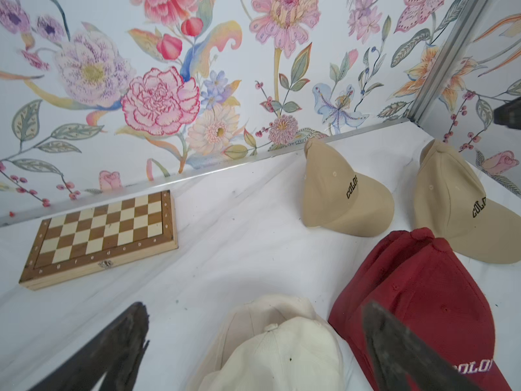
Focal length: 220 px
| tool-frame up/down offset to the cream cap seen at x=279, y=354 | 13.6 cm down |
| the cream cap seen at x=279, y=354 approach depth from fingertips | 5.8 cm |
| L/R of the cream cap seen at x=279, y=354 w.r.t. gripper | right |
